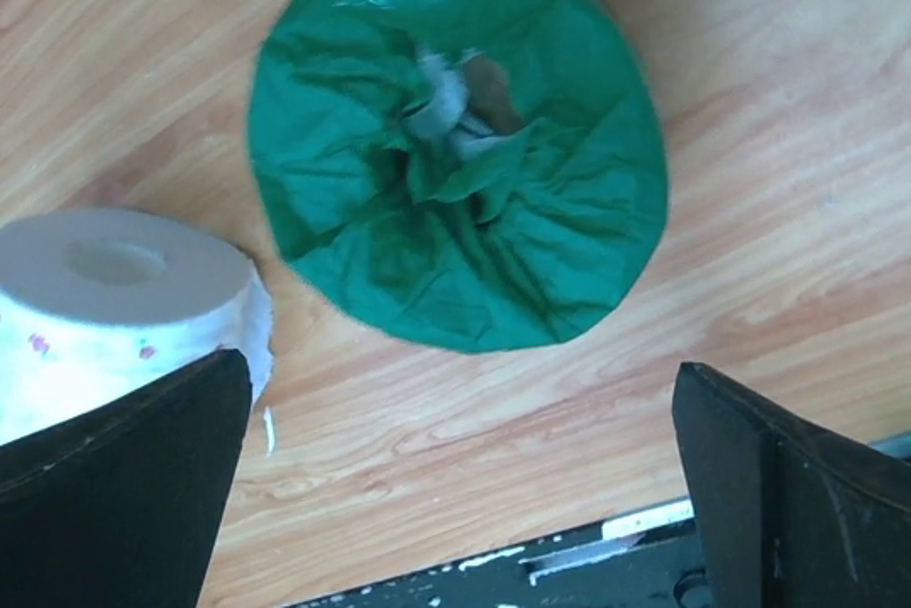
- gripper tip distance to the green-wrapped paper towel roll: 0.068 m
